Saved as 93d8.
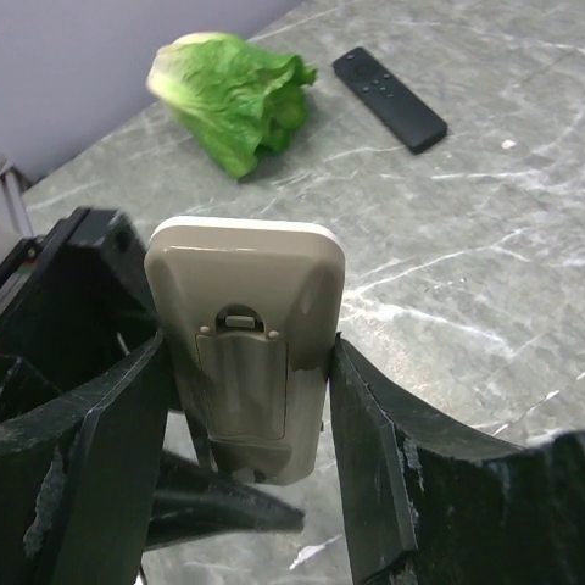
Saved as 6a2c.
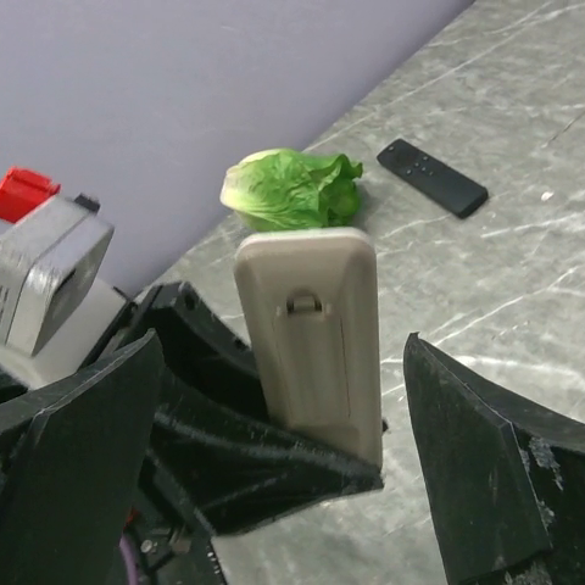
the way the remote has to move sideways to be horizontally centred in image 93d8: left.
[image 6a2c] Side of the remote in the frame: right.
